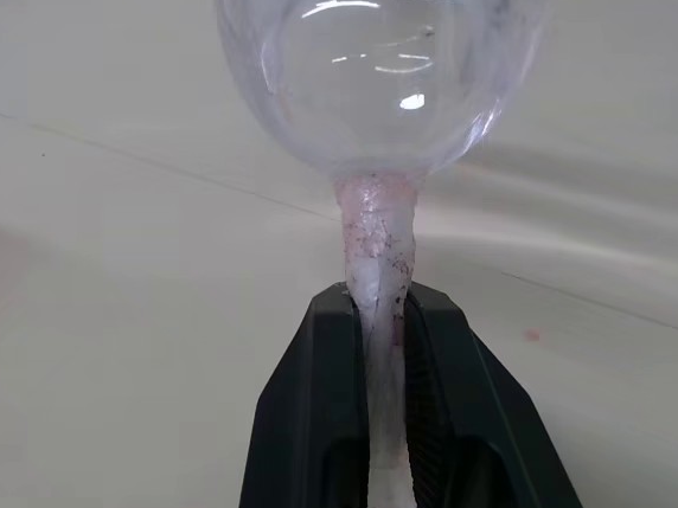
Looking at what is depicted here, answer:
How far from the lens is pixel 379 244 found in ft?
0.284

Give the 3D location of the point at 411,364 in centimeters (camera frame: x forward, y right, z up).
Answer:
(7.7, 1.2, -1.8)

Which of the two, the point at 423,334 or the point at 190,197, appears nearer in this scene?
the point at 423,334

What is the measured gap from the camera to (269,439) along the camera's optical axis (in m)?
0.060

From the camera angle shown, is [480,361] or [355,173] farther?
[355,173]

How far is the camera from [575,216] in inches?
8.29

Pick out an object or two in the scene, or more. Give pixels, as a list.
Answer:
- wine glass (378, 75)

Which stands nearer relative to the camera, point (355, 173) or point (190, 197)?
point (355, 173)

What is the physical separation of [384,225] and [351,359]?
3.0 centimetres

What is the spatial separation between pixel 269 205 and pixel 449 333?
173 millimetres

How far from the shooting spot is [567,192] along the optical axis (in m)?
0.220

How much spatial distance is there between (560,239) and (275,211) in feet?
0.426

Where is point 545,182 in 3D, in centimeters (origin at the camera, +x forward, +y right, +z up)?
(22.5, 9.9, 3.4)

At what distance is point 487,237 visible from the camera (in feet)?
0.679

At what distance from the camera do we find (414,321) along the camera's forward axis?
77 mm

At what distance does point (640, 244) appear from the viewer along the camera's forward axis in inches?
7.75

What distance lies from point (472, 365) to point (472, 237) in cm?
14.7

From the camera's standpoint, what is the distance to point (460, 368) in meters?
0.067
